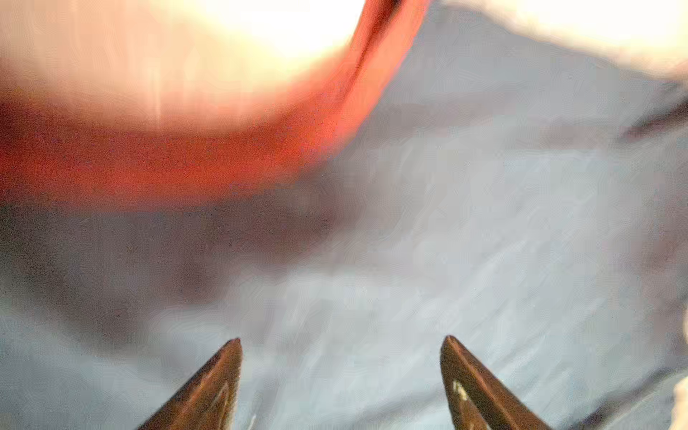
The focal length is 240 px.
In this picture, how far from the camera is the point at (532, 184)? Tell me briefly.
Seen from the camera, the point at (532, 184) lies at a depth of 7.8in.
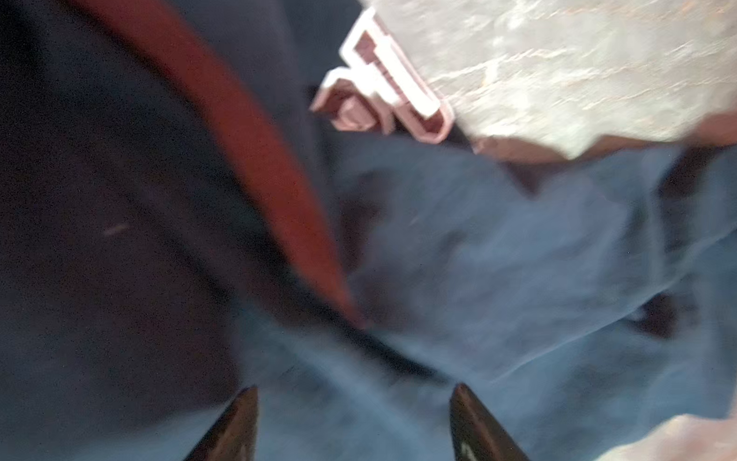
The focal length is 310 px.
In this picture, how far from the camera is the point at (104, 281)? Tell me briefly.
Seen from the camera, the point at (104, 281) lies at a depth of 3.4in.
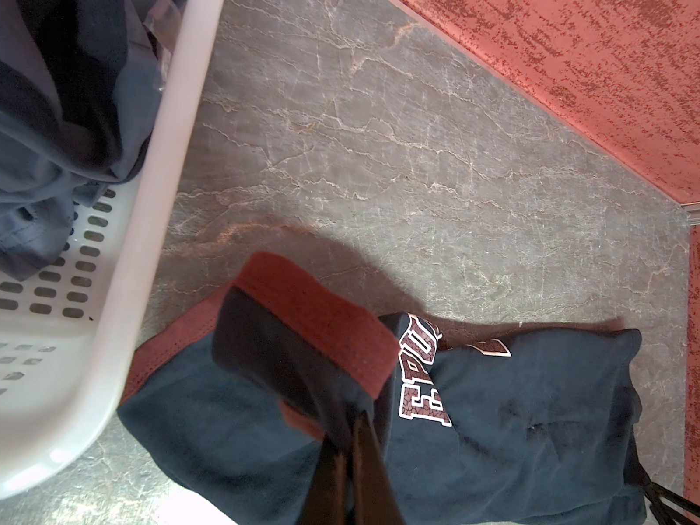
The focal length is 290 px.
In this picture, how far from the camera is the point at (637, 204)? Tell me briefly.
Seen from the camera, the point at (637, 204) lies at a depth of 19.7in.
